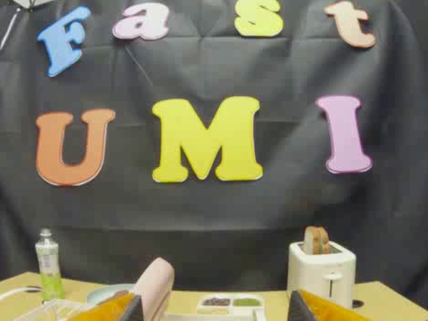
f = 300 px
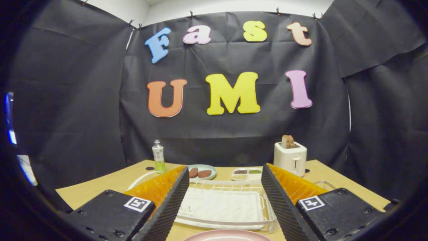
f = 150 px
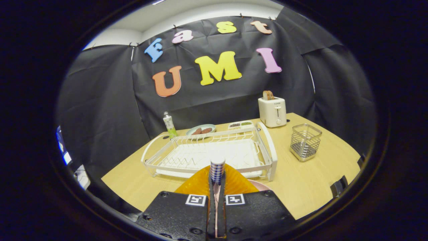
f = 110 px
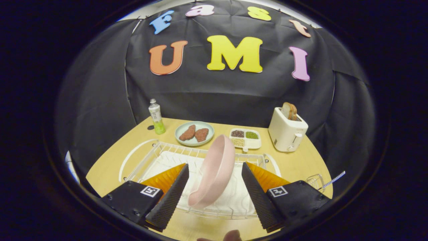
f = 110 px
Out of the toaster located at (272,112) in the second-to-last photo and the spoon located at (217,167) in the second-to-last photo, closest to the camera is the spoon.
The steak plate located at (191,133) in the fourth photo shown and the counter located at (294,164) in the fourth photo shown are 0.531 m apart.
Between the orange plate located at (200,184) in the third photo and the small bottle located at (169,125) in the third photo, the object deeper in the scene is the small bottle.
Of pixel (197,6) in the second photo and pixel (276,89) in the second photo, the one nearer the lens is pixel (276,89) in the second photo.
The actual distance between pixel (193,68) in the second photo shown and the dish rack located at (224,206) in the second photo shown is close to 0.975 m.
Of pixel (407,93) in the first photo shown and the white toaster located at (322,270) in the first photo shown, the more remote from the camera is pixel (407,93) in the first photo shown.
